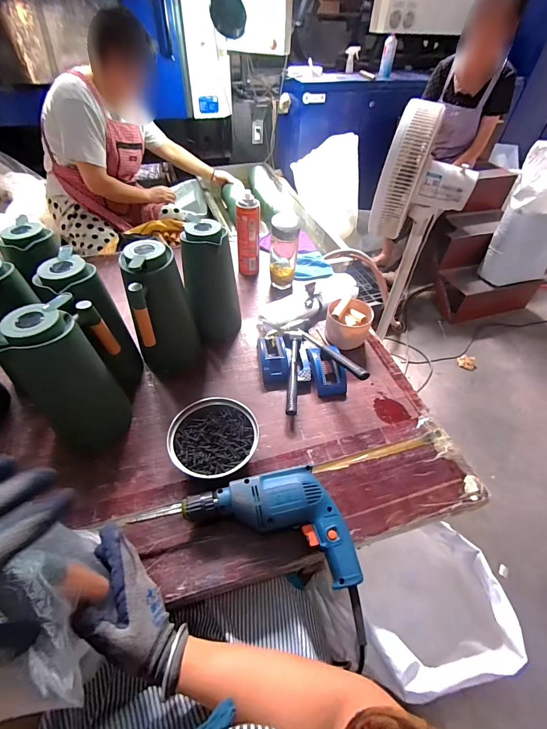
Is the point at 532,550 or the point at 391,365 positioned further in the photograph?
the point at 532,550

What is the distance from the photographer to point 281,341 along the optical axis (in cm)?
74.3

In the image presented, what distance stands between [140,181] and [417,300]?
2064mm

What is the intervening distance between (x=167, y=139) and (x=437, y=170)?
1282 millimetres

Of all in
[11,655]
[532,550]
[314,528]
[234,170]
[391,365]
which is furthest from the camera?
[234,170]

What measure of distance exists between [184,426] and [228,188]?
5.286 ft

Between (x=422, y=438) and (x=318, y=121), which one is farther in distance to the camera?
(x=318, y=121)

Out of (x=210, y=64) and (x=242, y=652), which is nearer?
(x=242, y=652)

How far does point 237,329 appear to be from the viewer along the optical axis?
0.819m

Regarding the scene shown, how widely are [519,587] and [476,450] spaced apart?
1.682 feet

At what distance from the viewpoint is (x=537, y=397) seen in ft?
5.354

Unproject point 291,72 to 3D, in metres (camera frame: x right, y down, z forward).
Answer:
(0.100, -1.638, 1.839)

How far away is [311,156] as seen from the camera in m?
1.789

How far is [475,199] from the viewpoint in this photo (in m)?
2.223

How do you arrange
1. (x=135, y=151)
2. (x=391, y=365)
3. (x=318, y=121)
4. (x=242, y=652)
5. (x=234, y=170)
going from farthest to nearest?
1. (x=234, y=170)
2. (x=318, y=121)
3. (x=135, y=151)
4. (x=391, y=365)
5. (x=242, y=652)

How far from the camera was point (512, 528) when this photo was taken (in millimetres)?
1247

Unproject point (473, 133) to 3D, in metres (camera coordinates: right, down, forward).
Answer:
(1.015, -1.175, 1.664)

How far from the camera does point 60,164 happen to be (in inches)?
51.40

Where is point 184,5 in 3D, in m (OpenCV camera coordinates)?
(-0.391, -1.588, 1.447)

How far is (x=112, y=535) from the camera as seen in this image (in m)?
0.415

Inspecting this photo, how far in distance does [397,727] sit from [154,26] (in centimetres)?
225.1

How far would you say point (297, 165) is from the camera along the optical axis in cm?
179.6

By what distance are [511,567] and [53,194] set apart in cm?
232.9
